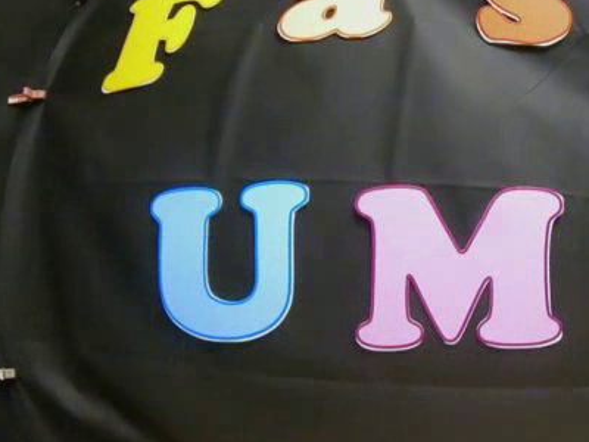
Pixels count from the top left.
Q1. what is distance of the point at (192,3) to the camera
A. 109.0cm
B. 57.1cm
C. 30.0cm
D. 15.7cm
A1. A.

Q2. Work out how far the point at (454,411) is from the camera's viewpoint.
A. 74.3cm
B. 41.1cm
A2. A.

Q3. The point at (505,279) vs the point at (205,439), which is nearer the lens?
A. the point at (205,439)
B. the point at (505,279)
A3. B.

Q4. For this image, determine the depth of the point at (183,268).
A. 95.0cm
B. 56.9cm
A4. A.

